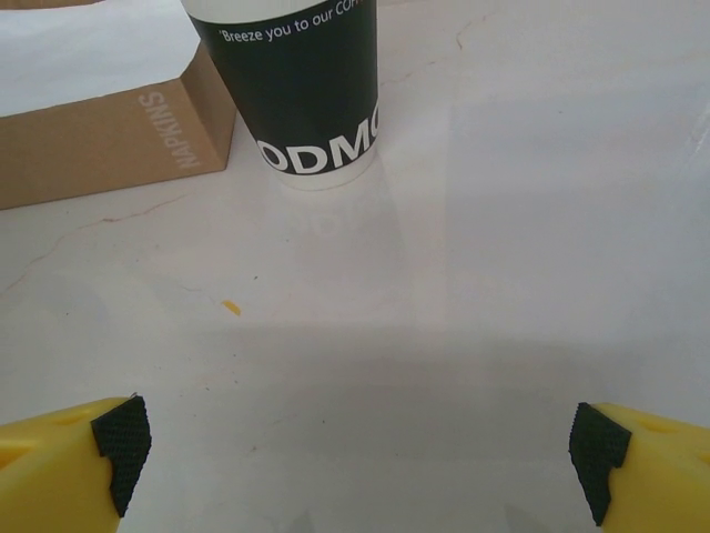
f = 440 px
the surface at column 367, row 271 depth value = 194 millimetres
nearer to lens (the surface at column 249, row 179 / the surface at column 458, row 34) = The surface at column 249, row 179
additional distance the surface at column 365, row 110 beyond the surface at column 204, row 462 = 54 millimetres
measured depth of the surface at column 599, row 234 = 187 millimetres
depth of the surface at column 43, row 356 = 193 millimetres
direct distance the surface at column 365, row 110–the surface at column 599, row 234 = 119 millimetres
